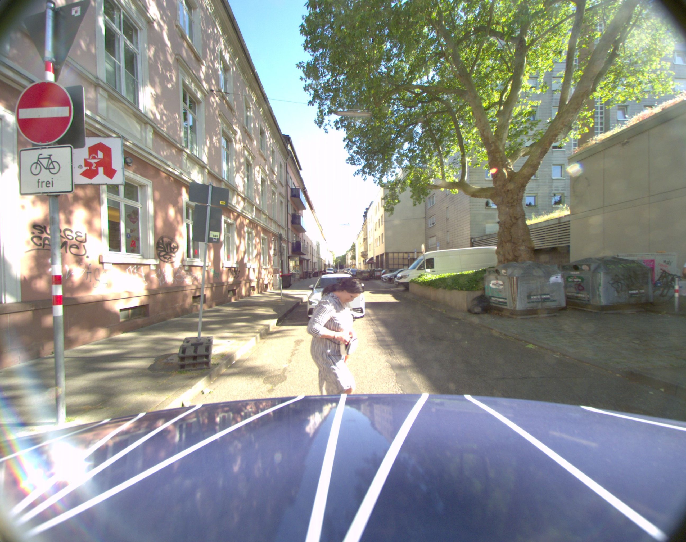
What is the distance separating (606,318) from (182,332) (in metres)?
11.7

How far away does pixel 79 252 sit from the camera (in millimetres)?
4463

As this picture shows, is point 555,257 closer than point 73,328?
No

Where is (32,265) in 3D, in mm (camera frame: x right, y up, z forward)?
(-4867, 135, 3756)

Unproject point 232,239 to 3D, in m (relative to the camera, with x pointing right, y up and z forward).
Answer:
(-5.07, 1.54, 10.94)

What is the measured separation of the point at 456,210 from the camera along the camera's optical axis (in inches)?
1020

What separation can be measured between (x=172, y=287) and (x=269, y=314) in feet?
9.86

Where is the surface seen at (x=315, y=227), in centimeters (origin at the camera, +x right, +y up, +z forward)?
(-595, 955, 5015)

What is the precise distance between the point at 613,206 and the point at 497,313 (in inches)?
363

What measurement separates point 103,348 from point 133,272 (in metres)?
1.76

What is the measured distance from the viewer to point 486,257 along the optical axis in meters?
15.7

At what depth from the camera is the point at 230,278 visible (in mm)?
10515

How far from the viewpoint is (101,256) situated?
15.8 feet

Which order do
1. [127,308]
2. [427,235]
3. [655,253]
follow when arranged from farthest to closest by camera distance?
[427,235] > [655,253] > [127,308]

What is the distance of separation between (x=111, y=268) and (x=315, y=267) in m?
39.7

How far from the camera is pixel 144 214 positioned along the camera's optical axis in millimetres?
5961

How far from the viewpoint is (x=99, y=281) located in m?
4.79

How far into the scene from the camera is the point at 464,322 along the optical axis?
24.9ft

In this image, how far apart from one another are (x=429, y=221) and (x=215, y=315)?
31610mm

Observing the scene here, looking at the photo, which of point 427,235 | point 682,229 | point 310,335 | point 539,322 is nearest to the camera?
point 310,335

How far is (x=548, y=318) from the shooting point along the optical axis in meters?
6.95

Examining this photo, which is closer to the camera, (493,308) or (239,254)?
(493,308)

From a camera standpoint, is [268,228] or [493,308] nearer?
[493,308]
